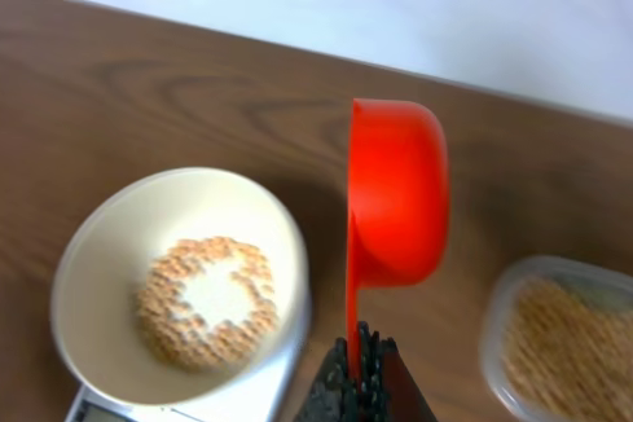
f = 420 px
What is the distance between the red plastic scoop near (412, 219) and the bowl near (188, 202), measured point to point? approx. 27.0 cm
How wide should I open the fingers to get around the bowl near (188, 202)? approx. 17.0 cm
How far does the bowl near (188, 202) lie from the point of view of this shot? approx. 32.9 cm
